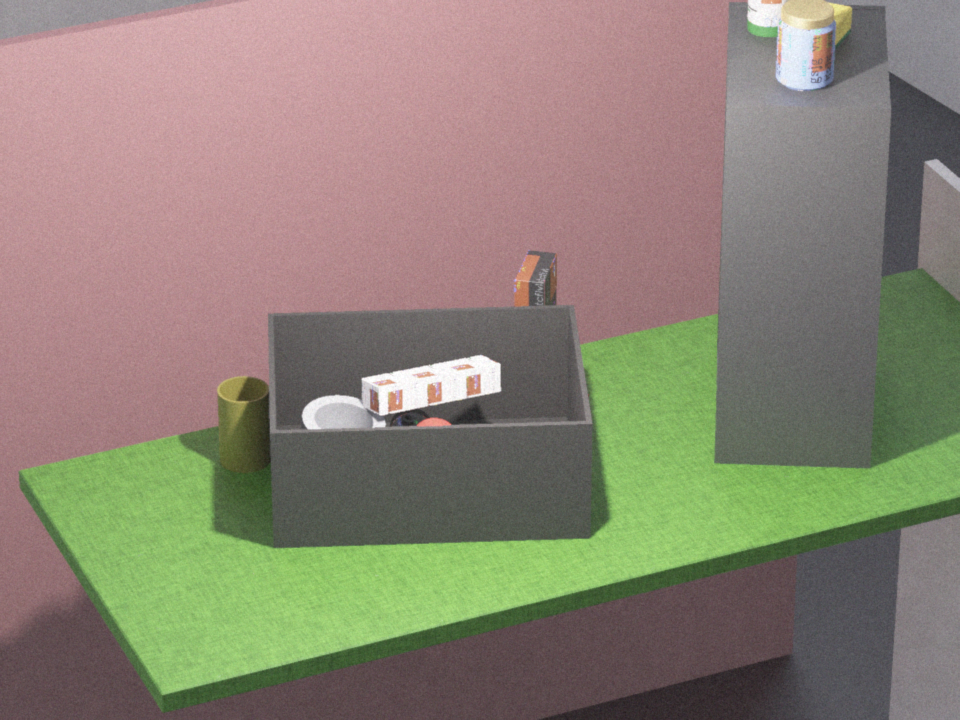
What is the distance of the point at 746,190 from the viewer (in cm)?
491.3

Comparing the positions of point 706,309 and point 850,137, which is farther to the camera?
point 706,309

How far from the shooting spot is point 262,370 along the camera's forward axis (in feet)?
18.467

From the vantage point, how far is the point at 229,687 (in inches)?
185.43

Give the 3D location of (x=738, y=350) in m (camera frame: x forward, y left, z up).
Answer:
(5.030, -0.331, 0.012)

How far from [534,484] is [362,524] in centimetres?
22.2

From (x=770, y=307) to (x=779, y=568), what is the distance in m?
1.286

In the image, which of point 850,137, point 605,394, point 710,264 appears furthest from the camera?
point 710,264

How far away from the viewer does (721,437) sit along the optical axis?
16.724 ft

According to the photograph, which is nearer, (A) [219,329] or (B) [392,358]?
(B) [392,358]

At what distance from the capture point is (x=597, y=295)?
5812 millimetres

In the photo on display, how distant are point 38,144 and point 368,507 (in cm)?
76.2

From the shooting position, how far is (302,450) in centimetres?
487.4

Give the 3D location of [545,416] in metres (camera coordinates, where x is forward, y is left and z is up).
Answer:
(5.212, -0.087, -0.075)

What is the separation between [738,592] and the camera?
6203mm

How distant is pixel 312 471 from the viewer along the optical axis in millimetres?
4890

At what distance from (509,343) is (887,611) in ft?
4.840

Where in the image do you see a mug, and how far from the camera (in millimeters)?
(244,424), 5062 millimeters
